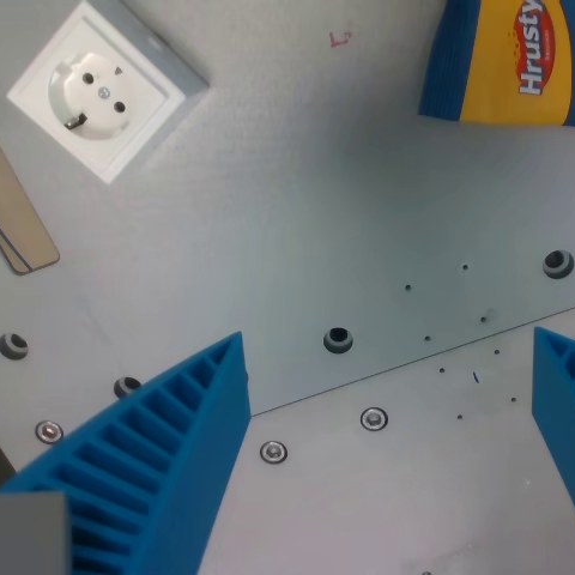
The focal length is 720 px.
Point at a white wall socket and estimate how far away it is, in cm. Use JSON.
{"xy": [106, 89], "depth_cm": 36.1}
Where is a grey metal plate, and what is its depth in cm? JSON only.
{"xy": [280, 222], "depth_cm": 42.5}
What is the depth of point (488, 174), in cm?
41.6
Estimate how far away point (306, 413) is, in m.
0.48
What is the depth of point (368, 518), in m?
0.52
